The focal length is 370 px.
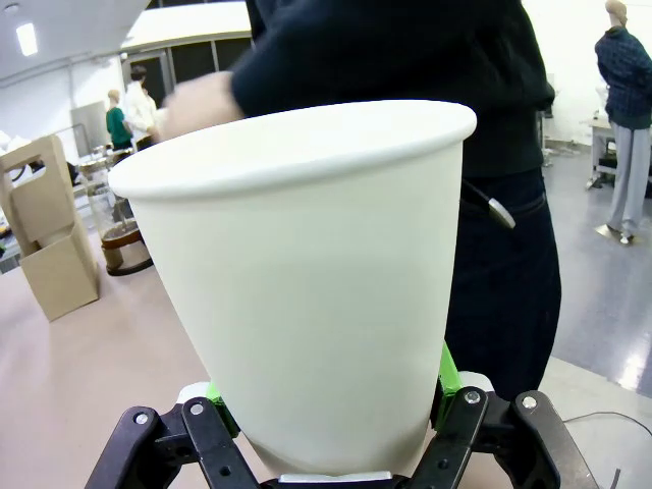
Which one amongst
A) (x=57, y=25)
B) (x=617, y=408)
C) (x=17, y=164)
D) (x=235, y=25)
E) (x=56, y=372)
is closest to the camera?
(x=56, y=372)

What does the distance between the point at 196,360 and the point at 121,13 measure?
5150mm

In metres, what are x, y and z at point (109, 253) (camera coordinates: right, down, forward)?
(-0.300, 0.000, 0.458)

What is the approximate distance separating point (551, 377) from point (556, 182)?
10.151 ft

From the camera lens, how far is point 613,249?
2.081 meters

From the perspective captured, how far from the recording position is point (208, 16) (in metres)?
5.227

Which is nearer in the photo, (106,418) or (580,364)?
(106,418)

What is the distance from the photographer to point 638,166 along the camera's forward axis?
1.917m

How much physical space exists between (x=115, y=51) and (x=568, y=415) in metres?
6.972

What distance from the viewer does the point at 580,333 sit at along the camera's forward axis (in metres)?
1.473

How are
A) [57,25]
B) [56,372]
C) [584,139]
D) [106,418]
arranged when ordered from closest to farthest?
[106,418]
[56,372]
[57,25]
[584,139]

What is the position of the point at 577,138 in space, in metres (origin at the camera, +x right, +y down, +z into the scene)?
(3.923, -1.794, 4.644)

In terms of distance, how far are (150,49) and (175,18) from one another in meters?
0.663

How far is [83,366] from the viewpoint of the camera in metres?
0.293

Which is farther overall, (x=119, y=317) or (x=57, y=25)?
(x=57, y=25)

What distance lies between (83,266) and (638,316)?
2.232 metres

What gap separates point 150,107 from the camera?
3.666 metres

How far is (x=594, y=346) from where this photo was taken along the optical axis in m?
1.368

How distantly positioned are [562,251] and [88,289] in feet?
8.738

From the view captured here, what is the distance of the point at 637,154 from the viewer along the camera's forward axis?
1891 mm

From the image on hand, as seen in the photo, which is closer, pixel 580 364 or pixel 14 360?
pixel 14 360

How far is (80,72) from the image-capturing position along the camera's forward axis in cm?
455.0

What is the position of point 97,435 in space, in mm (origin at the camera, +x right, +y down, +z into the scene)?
(-169, 135, 214)
